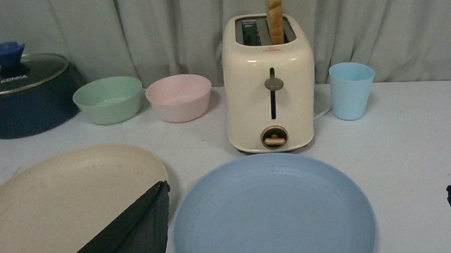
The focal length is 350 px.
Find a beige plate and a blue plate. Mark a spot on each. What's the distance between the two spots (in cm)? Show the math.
Beige plate: pixel (69, 210), depth ≈ 43.2 cm
Blue plate: pixel (276, 232), depth ≈ 39.1 cm
Gap in the image plane ≈ 26.0 cm
Depth gap = 43.2 - 39.1 = 4.1 cm
Total distance = sqrt(gap in the image plane^2 + depth gap^2) = sqrt(26.0^2 + 4.1^2) = 26.3 cm
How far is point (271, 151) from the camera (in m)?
0.505
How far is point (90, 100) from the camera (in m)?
0.634
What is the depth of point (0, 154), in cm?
54.5
